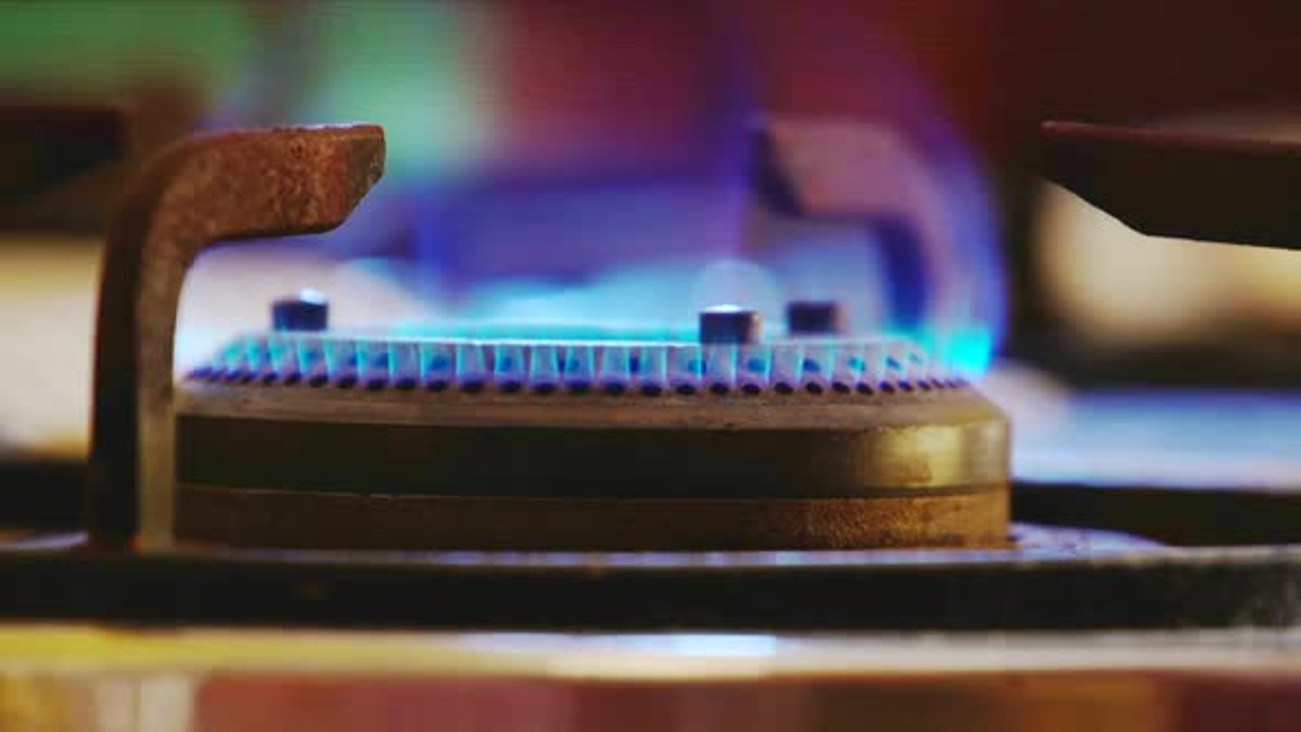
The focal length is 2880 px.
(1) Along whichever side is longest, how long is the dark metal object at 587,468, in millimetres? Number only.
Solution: 87
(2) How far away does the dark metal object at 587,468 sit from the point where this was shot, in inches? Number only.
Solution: 12.0
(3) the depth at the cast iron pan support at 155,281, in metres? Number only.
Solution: 0.283
